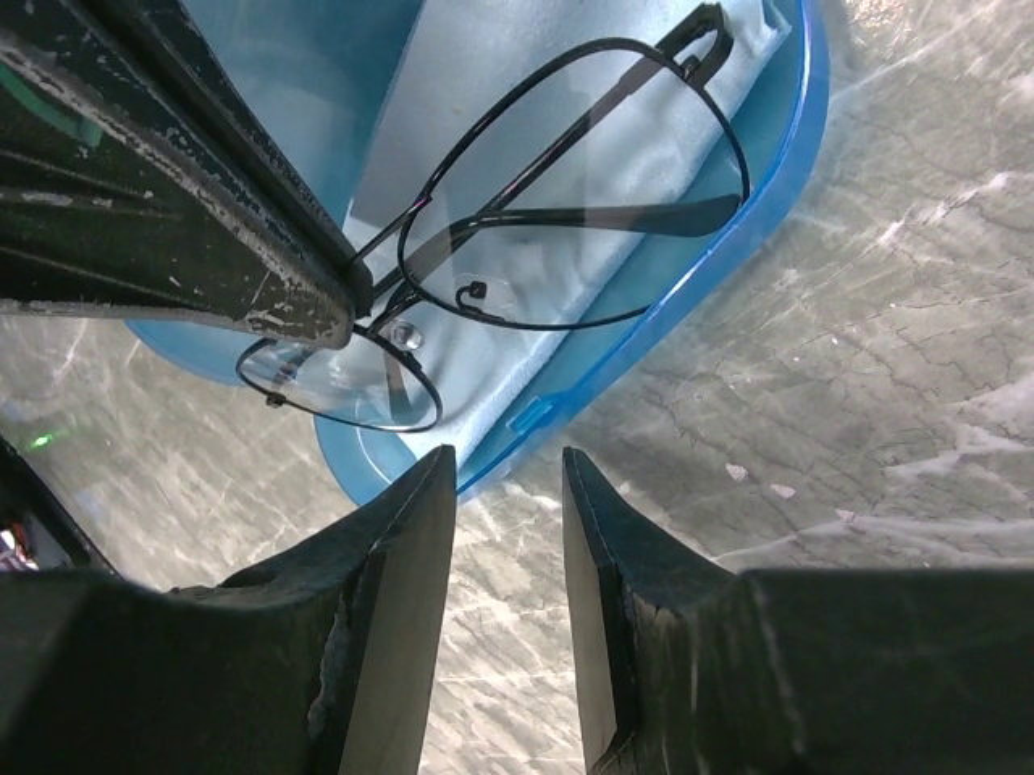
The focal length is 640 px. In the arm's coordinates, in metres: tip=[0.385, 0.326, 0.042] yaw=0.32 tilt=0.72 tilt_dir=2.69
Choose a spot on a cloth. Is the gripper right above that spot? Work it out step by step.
Cloth: pixel (472, 47)
Spot straight below the gripper: (530, 444)
Gap right in the image ≈ -0.008 m
Gap up in the image ≈ 0.088 m
Image right, in the arm's axes = (cos(yaw), sin(yaw)) = (cos(0.32), sin(0.32)) = (0.949, 0.315)
Image up, in the arm's axes = (-sin(yaw), cos(yaw)) = (-0.315, 0.949)
Move = gap right * image right + gap up * image up = -0.008 * (0.949, 0.315) + 0.088 * (-0.315, 0.949) = (-0.035, 0.081) m
Target = tip + move = (0.385, 0.326) + (-0.035, 0.081) = (0.350, 0.407) m
Distance to move = sqrt((-0.035)^2 + 0.081^2) = 0.088 m
Lined up (within 0.02 m)? 0.088 >= 0.02, so no
